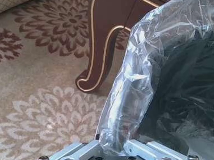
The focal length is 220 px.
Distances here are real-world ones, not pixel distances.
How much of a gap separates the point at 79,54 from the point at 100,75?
0.26 m

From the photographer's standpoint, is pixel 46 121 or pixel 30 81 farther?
pixel 30 81

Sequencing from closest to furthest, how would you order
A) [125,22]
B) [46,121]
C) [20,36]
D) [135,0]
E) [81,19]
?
[135,0] < [125,22] < [46,121] < [20,36] < [81,19]

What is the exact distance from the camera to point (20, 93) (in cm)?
72.9

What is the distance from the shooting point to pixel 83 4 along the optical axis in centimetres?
128.0

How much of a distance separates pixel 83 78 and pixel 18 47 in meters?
0.31

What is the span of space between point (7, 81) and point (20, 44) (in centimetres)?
20.4

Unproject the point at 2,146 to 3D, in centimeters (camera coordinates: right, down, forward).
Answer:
(-28.3, 18.2, 59.1)

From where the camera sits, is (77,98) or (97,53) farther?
(77,98)

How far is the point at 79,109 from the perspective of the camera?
76.2 cm

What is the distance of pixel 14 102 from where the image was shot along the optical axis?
2.294 feet

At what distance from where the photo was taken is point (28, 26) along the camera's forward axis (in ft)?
3.23

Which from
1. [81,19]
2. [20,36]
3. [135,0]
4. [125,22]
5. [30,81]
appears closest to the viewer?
[135,0]

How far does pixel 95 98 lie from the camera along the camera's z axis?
82.0 centimetres

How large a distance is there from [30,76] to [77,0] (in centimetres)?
68.0

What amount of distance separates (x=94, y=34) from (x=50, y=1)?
64.5cm

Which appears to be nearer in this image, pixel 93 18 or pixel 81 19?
pixel 93 18

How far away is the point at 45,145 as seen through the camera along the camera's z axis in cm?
63.5

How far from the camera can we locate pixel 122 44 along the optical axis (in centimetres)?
110.7

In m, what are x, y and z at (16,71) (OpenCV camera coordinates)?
(-0.324, -0.030, 0.787)

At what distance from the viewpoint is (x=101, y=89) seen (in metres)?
0.86

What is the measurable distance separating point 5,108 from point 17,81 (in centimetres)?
11.8

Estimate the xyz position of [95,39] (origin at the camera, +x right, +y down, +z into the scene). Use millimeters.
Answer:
(-36, -121, 676)
